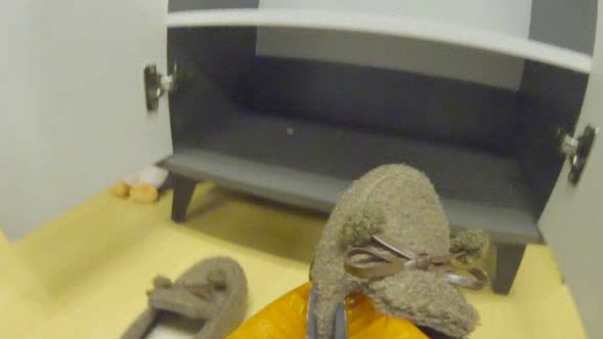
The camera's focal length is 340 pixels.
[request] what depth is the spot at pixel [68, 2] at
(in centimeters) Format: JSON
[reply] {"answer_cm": 20.3}
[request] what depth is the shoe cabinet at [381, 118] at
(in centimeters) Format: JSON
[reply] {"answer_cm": 55.2}
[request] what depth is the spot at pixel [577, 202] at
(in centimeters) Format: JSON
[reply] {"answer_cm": 20.0}
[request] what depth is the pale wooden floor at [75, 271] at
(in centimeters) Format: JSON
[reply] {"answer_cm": 32.0}
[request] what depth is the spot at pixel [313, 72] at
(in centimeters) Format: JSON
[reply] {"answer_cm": 56.0}
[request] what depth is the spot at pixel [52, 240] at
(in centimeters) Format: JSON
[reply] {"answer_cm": 36.4}
